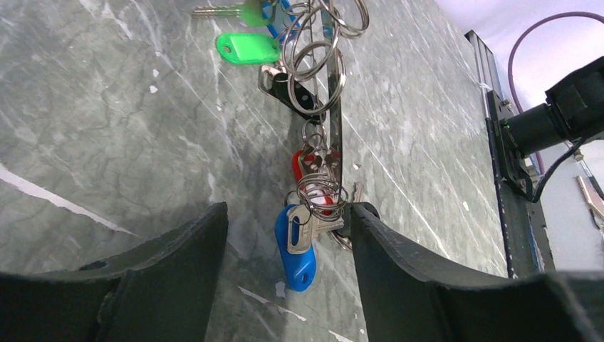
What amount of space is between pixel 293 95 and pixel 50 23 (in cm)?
12.7

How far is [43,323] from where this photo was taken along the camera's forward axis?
0.149 ft

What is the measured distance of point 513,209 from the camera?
0.397 m

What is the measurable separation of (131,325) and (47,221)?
78mm

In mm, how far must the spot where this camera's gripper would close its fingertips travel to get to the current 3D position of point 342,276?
66

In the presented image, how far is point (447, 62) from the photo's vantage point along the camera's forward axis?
464 mm

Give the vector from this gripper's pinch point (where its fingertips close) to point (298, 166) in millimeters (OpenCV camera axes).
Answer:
(5, -21, 39)

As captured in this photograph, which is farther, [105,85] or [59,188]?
[105,85]

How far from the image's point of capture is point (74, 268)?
11.2cm

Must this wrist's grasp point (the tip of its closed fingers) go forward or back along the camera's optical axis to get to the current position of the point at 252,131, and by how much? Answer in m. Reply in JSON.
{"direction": "forward", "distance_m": 0.037}

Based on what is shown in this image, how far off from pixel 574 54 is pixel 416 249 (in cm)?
80.2

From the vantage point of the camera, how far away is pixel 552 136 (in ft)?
1.388

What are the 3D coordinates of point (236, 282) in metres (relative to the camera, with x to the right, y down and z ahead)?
(-0.031, 0.052, 0.146)

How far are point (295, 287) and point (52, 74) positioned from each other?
148 millimetres

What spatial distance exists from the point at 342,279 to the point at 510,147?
40.3cm

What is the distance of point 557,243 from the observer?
0.445m

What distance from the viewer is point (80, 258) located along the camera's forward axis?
114mm

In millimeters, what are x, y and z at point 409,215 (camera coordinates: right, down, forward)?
(89, 35, 252)

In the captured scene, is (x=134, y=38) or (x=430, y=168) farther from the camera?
(x=430, y=168)

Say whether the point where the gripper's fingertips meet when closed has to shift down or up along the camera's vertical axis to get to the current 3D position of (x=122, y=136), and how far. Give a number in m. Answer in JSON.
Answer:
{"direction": "up", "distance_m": 0.034}

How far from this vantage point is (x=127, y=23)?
0.163 meters

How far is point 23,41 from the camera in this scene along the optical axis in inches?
5.14

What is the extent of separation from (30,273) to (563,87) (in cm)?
55.3

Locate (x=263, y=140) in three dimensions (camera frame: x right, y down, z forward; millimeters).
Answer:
(-23, -20, 189)

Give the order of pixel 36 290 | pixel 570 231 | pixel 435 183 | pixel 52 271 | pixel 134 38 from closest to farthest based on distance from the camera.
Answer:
pixel 36 290
pixel 52 271
pixel 134 38
pixel 435 183
pixel 570 231

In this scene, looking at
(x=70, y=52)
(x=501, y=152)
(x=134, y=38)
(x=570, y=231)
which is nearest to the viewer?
(x=70, y=52)
